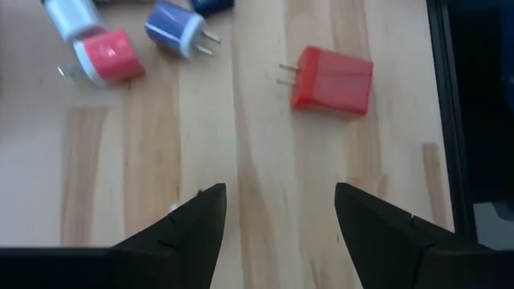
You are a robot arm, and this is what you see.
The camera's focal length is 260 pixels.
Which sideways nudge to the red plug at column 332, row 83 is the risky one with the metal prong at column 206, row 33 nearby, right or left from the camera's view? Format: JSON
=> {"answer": "left"}
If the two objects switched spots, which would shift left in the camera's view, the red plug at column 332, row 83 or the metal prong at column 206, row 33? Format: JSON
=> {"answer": "the red plug"}
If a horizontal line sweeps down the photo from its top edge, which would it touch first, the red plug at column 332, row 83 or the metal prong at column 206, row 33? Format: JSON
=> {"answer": "the metal prong"}
